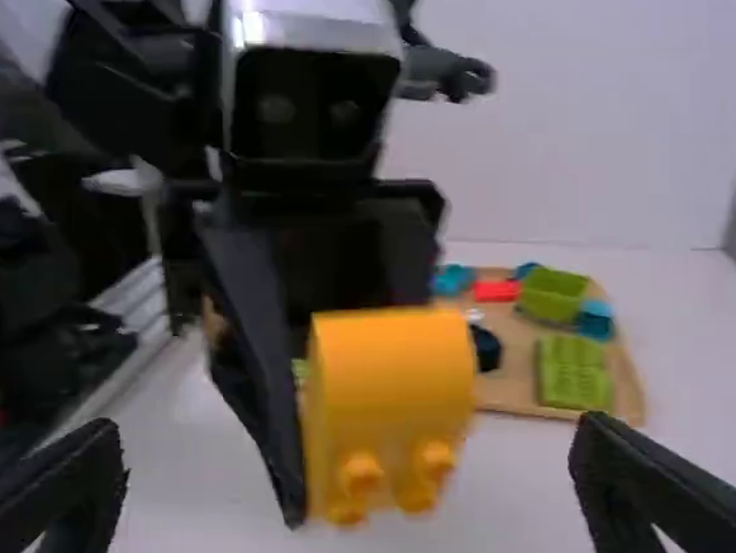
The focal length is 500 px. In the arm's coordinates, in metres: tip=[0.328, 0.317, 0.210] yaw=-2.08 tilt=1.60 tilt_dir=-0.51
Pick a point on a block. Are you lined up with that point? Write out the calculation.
Block: at (392, 390)
Where the gripper would land if lowered straight down: (349, 443)
Gap right in the image ≈ 0.008 m
Gap up in the image ≈ 0.004 m
Image right, in the arm's axes = (cos(yaw), sin(yaw)) = (cos(-2.08), sin(-2.08)) = (-0.487, -0.873)
Image up, in the arm's axes = (-sin(yaw), cos(yaw)) = (0.873, -0.487)
Move = gap right · image right + gap up · image up = 0.008 · (-0.487, -0.873) + 0.004 · (0.873, -0.487) = (0.000, -0.009) m
Goal = tip + move = (0.328, 0.317) + (0.000, -0.009) = (0.328, 0.308) m
Distance to move = √(0.000² + (-0.009)²) = 0.009 m
Lined up (within 0.02 m)? 0.009 < 0.02, so yes
